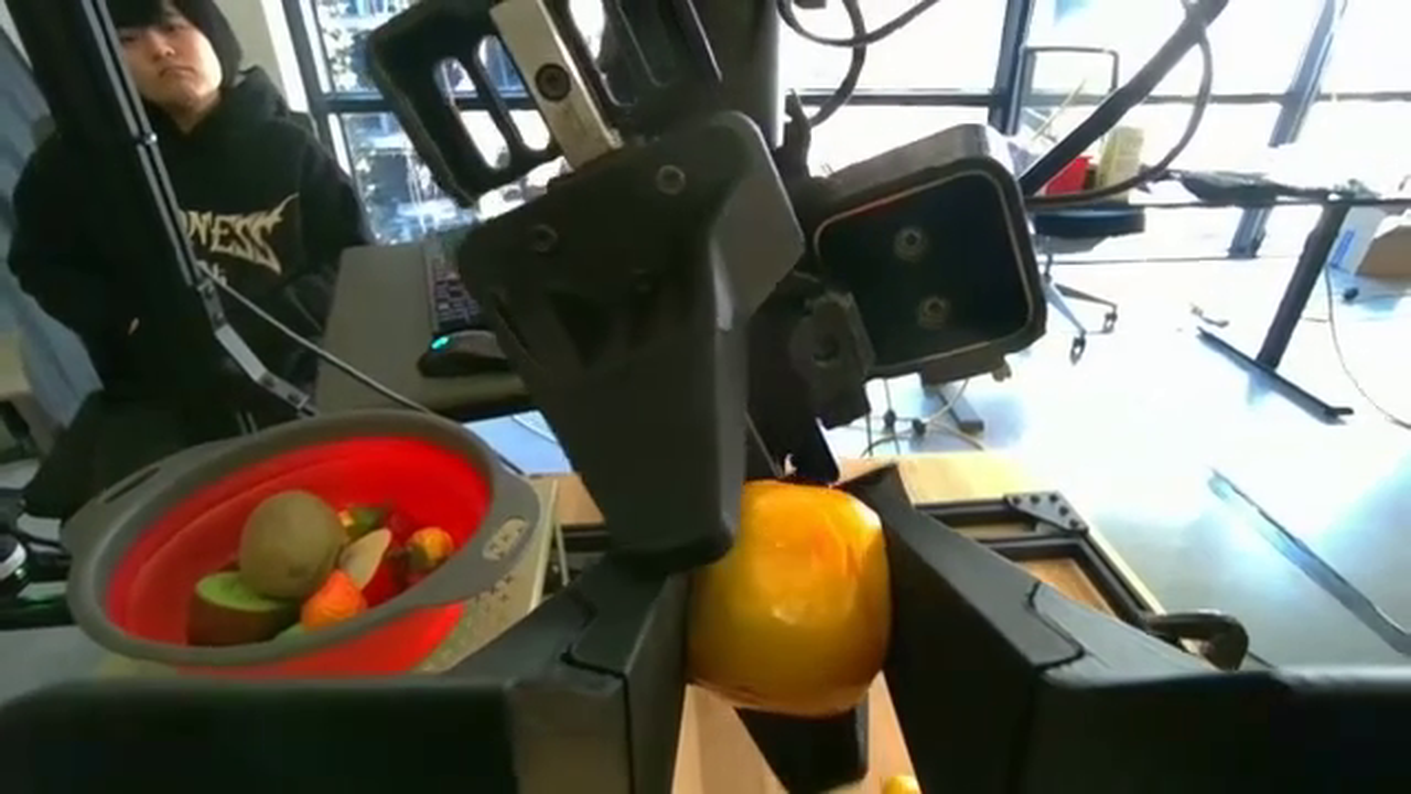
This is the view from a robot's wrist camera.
<question>Suppose the photo fades out column by column, beginning on the left. Is the dark hoodie gone before the middle of the picture?</question>
<answer>Yes</answer>
<question>To slide the yellow fruit at (790,596) away from the dark hoodie, which way do I push it, left or right, from the camera's view?</question>
<answer>Right</answer>
<question>If the dark hoodie and the yellow fruit at (790,596) were towed in a line straight toward the camera, would the yellow fruit at (790,596) be in front?</question>
<answer>Yes</answer>
<question>If the yellow fruit at (790,596) gets picked up only if it is not farther from the camera than the dark hoodie, does the yellow fruit at (790,596) get picked up?</question>
<answer>Yes</answer>
